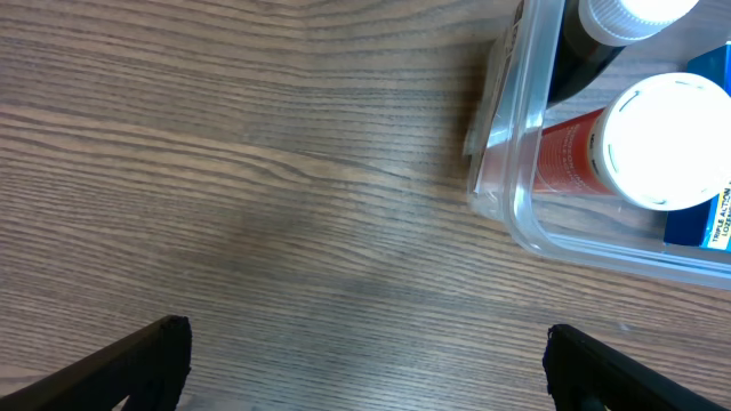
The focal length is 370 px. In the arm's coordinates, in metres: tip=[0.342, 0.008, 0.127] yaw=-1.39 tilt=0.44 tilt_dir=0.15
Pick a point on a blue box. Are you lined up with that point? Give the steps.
Blue box: pixel (699, 224)
Where the gripper would land: (362, 257)
Gap right in the image ≈ 0.184 m
Gap up in the image ≈ 0.025 m
Image right, in the arm's axes = (cos(yaw), sin(yaw)) = (cos(-1.39), sin(-1.39)) = (0.180, -0.984)
Image up, in the arm's axes = (-sin(yaw), cos(yaw)) = (0.984, 0.180)
Move = gap right × image right + gap up × image up = 0.184 × (0.180, -0.984) + 0.025 × (0.984, 0.180) = (0.058, -0.177) m
Target = tip + move = (0.342, 0.008) + (0.058, -0.177) = (0.400, -0.169) m
Length of the move = √(0.058² + (-0.177)²) = 0.186 m
Lined up (within 0.02 m)? 0.186 ≥ 0.02, so no
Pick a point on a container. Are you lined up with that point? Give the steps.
Container: pixel (589, 230)
Where the gripper would land: (362, 257)
Gap right in the image ≈ 0.143 m
Gap up in the image ≈ 0.019 m
Image right, in the arm's axes = (cos(yaw), sin(yaw)) = (cos(-1.39), sin(-1.39)) = (0.180, -0.984)
Image up, in the arm's axes = (-sin(yaw), cos(yaw)) = (0.984, 0.180)
Move = gap right × image right + gap up × image up = 0.143 × (0.180, -0.984) + 0.019 × (0.984, 0.180) = (0.044, -0.137) m
Target = tip + move = (0.342, 0.008) + (0.044, -0.137) = (0.386, -0.129) m
Length of the move = √(0.044² + (-0.137)²) = 0.144 m
Lined up (within 0.02 m)? 0.144 ≥ 0.02, so no
